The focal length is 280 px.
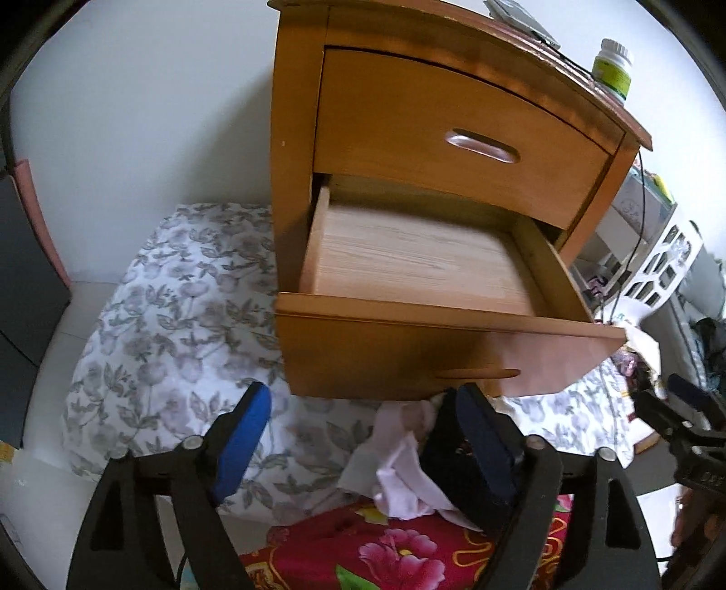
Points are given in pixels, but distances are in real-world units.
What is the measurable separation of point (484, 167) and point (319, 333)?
0.866 ft

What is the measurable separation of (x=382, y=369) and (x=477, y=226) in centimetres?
35.4

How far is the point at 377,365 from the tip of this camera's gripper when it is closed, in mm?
94

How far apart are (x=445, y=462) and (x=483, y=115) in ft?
1.120

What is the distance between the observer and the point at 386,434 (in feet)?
0.868

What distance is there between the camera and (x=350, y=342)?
195 millimetres

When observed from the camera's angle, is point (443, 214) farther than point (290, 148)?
Yes

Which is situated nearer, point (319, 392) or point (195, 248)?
point (319, 392)

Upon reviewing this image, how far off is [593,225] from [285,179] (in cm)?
44.6

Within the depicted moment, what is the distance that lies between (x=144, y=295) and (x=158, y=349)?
0.480 feet

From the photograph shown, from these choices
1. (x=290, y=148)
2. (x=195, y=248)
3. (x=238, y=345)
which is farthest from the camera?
(x=195, y=248)

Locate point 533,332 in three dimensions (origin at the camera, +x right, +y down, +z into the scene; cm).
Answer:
(13.7, 1.6, 19.2)

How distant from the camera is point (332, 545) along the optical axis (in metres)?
0.184

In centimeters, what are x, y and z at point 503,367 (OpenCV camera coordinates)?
(13.6, 5.3, 23.9)

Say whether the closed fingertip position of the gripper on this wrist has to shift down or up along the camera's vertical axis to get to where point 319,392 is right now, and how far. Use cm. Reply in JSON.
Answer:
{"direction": "down", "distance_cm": 4.6}

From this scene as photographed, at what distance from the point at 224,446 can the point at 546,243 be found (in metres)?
0.463

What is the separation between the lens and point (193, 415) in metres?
0.342

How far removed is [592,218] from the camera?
0.294 meters

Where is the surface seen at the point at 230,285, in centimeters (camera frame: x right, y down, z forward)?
(-25.6, -5.2, 49.6)

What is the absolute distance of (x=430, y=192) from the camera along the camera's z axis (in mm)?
410

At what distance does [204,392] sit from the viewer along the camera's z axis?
36.7 cm

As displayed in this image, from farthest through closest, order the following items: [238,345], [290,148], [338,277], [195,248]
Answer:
[195,248] > [238,345] > [338,277] > [290,148]

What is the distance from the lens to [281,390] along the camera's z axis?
39.6 centimetres

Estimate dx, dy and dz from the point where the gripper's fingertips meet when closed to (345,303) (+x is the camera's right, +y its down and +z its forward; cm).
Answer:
(-1.1, -4.0, 4.7)

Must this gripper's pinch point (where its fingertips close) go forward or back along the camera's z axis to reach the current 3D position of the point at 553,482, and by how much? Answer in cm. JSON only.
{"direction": "back", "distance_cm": 7.9}

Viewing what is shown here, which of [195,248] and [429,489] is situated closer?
[429,489]

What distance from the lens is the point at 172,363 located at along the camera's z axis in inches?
15.01
